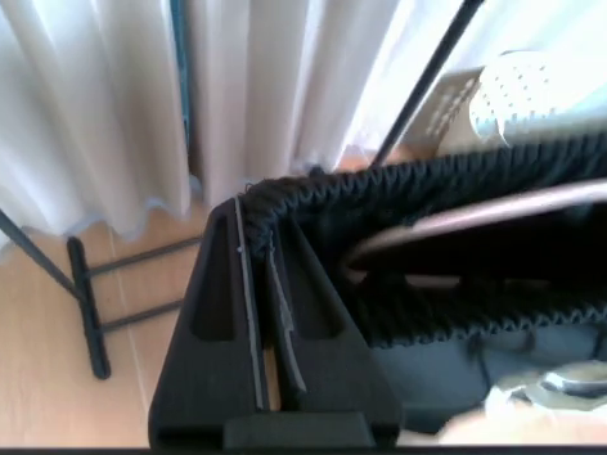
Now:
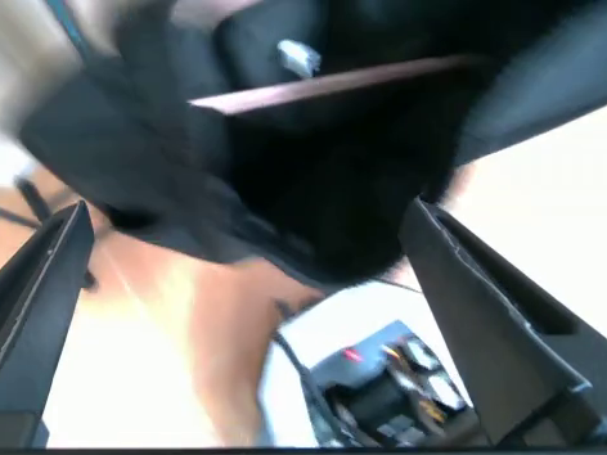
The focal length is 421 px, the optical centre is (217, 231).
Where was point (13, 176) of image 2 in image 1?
[67, 230]
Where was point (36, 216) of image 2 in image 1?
[74, 277]
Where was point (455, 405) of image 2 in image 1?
out of view
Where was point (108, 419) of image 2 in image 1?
out of view
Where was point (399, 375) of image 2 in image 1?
out of view
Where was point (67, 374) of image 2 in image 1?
out of view
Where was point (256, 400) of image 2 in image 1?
out of view
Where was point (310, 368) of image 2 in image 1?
out of view
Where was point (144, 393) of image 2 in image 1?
out of view
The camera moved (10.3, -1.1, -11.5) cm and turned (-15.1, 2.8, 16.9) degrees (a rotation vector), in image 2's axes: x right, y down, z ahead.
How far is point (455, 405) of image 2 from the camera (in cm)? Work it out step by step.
Same point in image 1: out of view, so can't triangulate
Estimated depth ≈ 96.1 cm
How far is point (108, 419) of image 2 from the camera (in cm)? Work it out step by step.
Same point in image 1: out of view, so can't triangulate
Estimated depth ≈ 118.4 cm
